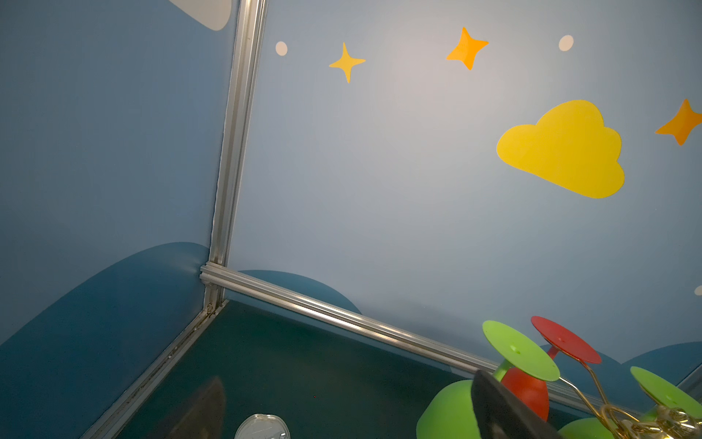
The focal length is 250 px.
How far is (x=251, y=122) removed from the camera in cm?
47.4

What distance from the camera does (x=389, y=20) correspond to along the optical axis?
0.402 meters

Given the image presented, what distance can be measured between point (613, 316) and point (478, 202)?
0.421m

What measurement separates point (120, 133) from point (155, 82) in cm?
7.6

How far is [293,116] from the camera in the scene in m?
0.464

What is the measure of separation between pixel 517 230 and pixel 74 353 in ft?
2.418

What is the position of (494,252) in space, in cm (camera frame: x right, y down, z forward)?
(32.1, 1.8, 53.1)

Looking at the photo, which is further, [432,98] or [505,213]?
[505,213]

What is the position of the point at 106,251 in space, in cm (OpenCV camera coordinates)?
(-30.4, 0.8, 31.4)

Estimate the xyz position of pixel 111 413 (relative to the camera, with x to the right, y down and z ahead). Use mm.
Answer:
(-330, 220, 345)

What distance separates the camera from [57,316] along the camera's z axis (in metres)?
0.275

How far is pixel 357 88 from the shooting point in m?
0.439

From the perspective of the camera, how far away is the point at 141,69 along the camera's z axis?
28.5cm

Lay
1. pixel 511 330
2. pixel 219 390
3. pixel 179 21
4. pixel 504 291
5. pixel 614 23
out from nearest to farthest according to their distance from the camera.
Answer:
pixel 219 390 → pixel 511 330 → pixel 179 21 → pixel 614 23 → pixel 504 291

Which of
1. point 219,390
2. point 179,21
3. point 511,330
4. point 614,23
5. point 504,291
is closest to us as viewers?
point 219,390

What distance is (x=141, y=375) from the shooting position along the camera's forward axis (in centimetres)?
41.6

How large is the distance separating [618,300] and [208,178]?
0.906 meters

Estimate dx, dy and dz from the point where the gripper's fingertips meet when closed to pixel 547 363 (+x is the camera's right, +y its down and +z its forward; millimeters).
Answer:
(205, 61, 154)

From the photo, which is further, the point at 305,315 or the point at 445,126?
the point at 305,315

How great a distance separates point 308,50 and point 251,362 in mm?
537

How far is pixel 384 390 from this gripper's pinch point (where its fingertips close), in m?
0.495

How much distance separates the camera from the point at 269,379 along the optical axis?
456 millimetres

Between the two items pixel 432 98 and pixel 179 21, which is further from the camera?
pixel 432 98

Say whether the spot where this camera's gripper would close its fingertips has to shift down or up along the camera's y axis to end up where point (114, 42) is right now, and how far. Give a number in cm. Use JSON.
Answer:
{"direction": "up", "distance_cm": 24.2}

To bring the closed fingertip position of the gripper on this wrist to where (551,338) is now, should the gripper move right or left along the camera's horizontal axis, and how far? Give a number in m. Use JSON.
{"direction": "right", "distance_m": 0.252}

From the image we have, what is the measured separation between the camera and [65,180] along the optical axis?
9.67 inches

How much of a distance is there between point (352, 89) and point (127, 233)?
1.338 feet
